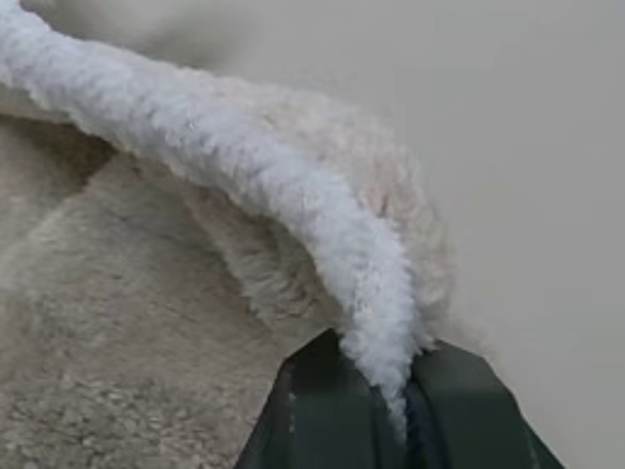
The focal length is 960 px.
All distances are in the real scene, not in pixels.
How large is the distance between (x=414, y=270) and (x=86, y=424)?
0.041m

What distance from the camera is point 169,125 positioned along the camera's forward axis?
3.85 inches

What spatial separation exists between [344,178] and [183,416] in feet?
0.112

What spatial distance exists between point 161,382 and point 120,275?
0.59 inches

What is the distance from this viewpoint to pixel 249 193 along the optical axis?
0.094 m

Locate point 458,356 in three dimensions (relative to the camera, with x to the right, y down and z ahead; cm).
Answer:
(1.3, 1.1, 8.4)

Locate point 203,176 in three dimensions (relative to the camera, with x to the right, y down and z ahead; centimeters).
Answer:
(-1.1, -0.6, 9.7)

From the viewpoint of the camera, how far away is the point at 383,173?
98 mm

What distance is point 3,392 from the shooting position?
4.01 inches

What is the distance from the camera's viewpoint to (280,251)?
0.329 feet

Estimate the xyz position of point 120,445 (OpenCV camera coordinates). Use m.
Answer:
(-0.021, 0.023, 0.104)

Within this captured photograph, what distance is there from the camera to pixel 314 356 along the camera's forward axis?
8.3cm

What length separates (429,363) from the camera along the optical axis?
8.2 centimetres

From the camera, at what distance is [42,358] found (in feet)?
0.346

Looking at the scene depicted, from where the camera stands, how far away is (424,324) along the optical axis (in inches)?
3.41
